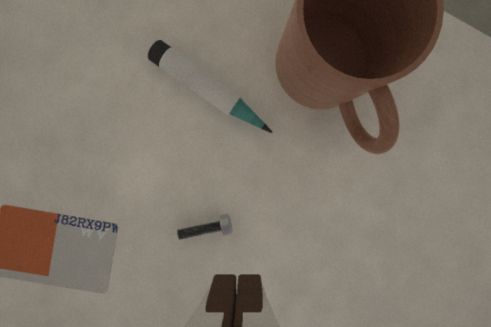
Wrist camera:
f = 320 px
the marker along-axis distance ahead of gripper (inches): 4.2
the card left or right of hand: left
the marker side-to-side offset from the gripper axis (inches; count right as positive): -1.1
finger-to-mug gap (inches): 7.7
the card distance along gripper axis (inches): 4.8
end effector lateral offset to the bolt (inches; use signs: + is right): -1.0
finger alignment to the spot at <132, 205> (inches; positive means right and down): -3.3, -0.6
measured fingertip distance to the spot at <8, 257> (inches): 8.4
